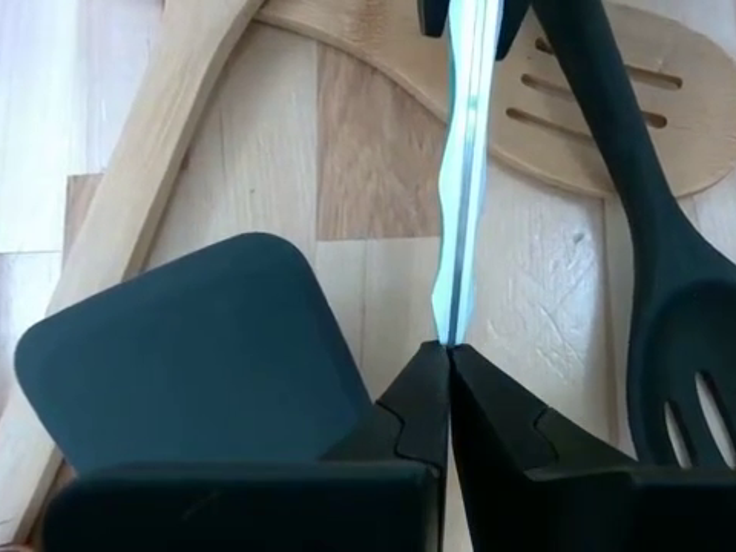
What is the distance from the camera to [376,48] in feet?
0.52

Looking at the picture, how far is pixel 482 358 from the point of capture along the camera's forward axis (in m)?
0.09

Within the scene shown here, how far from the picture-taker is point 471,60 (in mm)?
98

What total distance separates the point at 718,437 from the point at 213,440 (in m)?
0.14

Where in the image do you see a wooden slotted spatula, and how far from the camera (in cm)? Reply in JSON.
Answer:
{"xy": [701, 111], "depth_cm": 13.9}

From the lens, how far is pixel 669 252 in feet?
0.41

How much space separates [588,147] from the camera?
14.7 centimetres

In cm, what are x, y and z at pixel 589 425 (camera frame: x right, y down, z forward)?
(6.5, 4.4, 14.1)

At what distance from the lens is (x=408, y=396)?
0.253 feet

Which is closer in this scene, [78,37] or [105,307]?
[105,307]

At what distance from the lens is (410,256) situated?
0.510ft

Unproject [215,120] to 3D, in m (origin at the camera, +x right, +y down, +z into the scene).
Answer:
(-0.051, -0.052, 0.171)

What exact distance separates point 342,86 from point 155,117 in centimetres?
6.1

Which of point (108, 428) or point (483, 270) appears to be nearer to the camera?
point (108, 428)

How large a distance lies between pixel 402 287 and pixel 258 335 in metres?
0.05

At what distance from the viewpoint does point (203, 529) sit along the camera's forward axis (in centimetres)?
3.6

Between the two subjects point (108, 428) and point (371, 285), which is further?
point (371, 285)

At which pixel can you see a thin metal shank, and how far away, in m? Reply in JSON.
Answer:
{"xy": [460, 184], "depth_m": 0.100}

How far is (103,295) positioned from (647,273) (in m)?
0.14
